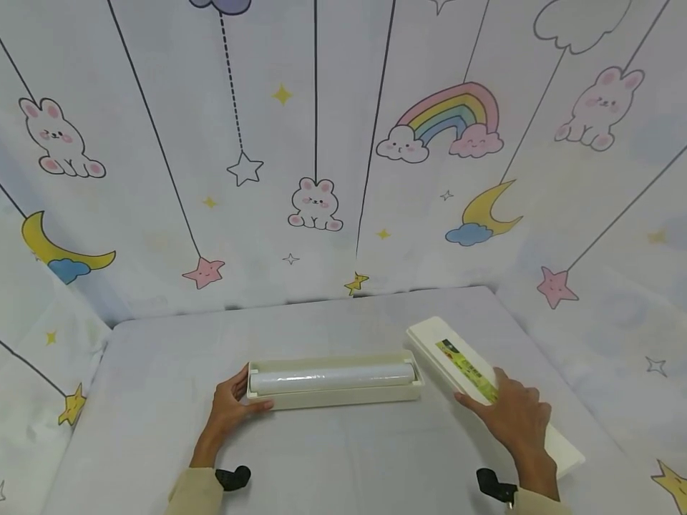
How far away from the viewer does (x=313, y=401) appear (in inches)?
26.56

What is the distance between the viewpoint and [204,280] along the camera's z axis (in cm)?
75.6

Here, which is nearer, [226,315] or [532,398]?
[532,398]

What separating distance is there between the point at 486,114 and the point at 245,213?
0.48 m

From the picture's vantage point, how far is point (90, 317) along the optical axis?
68.1 centimetres

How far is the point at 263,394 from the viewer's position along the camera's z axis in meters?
0.65

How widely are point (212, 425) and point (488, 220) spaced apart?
2.406 ft

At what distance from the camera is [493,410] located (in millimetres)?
592

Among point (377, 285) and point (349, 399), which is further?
point (377, 285)

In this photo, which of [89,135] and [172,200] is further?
[172,200]

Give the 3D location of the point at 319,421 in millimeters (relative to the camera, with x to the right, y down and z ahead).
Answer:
(-47, 359, 661)

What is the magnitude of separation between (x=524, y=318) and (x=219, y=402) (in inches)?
29.05

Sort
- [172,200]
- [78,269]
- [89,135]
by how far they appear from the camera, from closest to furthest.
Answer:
1. [89,135]
2. [172,200]
3. [78,269]

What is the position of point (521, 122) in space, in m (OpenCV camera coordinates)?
(0.309, -0.263, 0.633)

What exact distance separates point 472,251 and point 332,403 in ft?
1.74

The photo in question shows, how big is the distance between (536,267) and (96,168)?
0.92 m

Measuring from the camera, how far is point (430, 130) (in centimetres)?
60.1

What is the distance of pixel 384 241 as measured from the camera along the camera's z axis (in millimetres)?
812

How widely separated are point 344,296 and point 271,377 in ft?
1.06

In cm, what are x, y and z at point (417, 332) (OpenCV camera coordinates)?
(15.7, 17.9, 75.2)

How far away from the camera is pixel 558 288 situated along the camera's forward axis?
30.86 inches

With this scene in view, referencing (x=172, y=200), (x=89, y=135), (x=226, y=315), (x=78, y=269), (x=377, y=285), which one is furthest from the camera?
(x=377, y=285)

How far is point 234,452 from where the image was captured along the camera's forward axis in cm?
58.8
